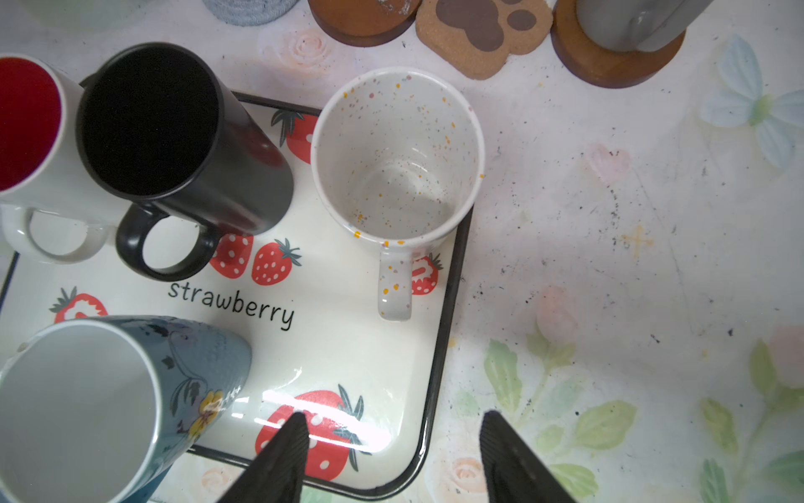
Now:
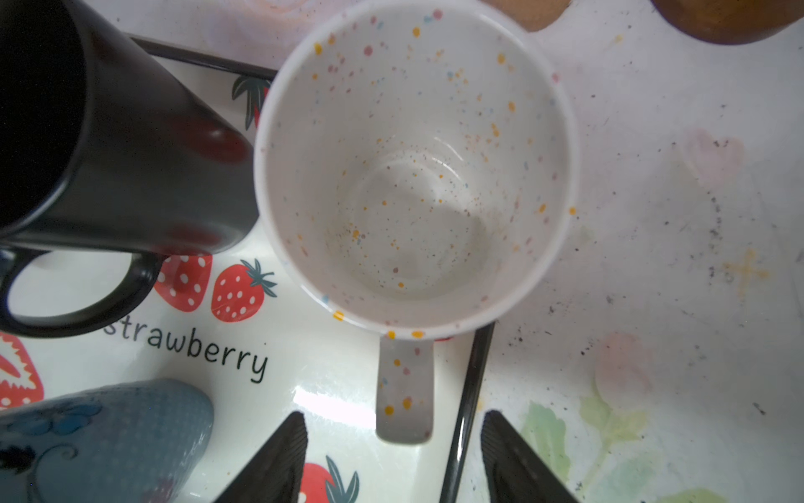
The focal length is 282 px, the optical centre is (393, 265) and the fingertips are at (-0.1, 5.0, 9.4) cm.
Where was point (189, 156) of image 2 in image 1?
[250, 159]
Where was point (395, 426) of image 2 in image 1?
[389, 302]
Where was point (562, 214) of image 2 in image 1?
[476, 179]
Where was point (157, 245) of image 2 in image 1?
[221, 222]
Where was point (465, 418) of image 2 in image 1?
[441, 346]
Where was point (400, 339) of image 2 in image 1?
[391, 246]
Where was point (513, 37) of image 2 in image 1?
[447, 88]
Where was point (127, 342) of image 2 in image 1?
[186, 302]
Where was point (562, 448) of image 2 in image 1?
[515, 373]
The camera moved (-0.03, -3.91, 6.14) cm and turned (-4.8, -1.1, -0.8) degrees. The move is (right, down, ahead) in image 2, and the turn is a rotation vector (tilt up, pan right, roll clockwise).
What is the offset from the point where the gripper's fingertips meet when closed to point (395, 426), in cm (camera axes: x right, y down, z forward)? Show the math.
Same point in image 1: (389, 302)
Lens distortion: small
With the camera's turn undone = (389, 302) rotated by (4.8, 1.1, 0.8) degrees = (394, 278)
Shift in y = 278 - 426 = -148 px
Pixels from centre = 278 - 265 = 13 px
Depth = (focal length * move down - pixels from centre * move ahead) / shift = (282 * (-3.91) - 13 * 6.14) / (-148) = (-1102.62 - 79.82) / (-148) = -1182.44 / (-148) = 8.0 cm
Right of the camera ~ 0.1 cm
Down from the camera ~ 4.2 cm
Offset = (right, down, depth) - fingertips = (0.1, 4.2, 8.0) - (-0.1, 5.0, 9.4) = (0.2, -0.8, -1.4) cm
Would closing now pinch that exact spot? maybe
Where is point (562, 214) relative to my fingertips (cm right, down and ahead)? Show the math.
Same point in image 1: (476, 179)
Lens distortion: small
With the camera's turn undone = (476, 179) rotated by (4.8, 1.1, 0.8) degrees = (486, 153)
Shift in x = 486 - 562 = -76 px
Pixels from centre = 486 - 393 = 93 px
Depth = (focal length * move right - pixels from centre * move ahead) / shift = (282 * (-0.03) - 93 * 6.14) / (-76) = (-8.46 - 571.02) / (-76) = -579.48 / (-76) = 7.6 cm
Right of the camera = (x - centre x) * depth / focal length = (562 - 393) * 7.6 / 282 = 4.6 cm
Down from the camera = (y - centre y) * depth / focal length = (214 - 265) * 7.6 / 282 = -1.4 cm
Offset = (right, down, depth) - fingertips = (4.6, -1.4, 7.6) - (-0.1, 5.0, 9.4) = (4.7, -6.4, -1.8) cm
Would closing now pinch that exact spot? no
